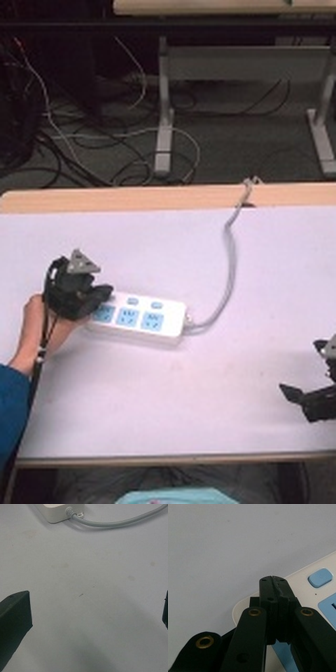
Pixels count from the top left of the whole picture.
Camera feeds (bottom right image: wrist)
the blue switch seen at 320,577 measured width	1.2 centimeters
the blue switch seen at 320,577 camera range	11.8 centimeters
